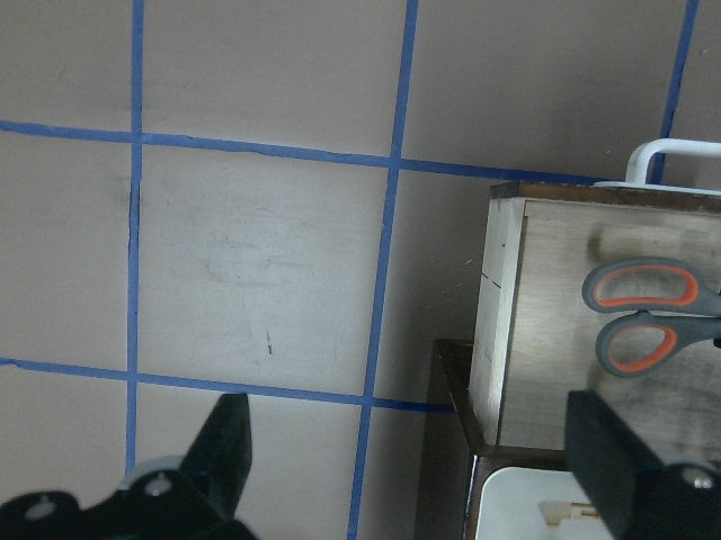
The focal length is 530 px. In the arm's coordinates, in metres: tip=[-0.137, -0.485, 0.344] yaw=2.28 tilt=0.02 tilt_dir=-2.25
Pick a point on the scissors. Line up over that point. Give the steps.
Scissors: at (696, 298)
Going straight down, the gripper lands at: (391, 242)
Error right in the picture ≈ 0.211 m
Error up in the picture ≈ -0.024 m
Picture right, in the arm's axes = (cos(yaw), sin(yaw)) = (cos(2.28), sin(2.28)) = (-0.651, 0.759)
Picture up, in the arm's axes = (-sin(yaw), cos(yaw)) = (-0.759, -0.651)
Move = error right · picture right + error up · picture up = 0.211 · (-0.651, 0.759) + (-0.024) · (-0.759, -0.651) = (-0.119, 0.176) m
New position = tip + move = (-0.137, -0.485) + (-0.119, 0.176) = (-0.256, -0.309) m
Distance to move = √((-0.119)² + 0.176²) = 0.212 m
Lined up already (within 0.02 m)? 0.212 ≥ 0.02, so no
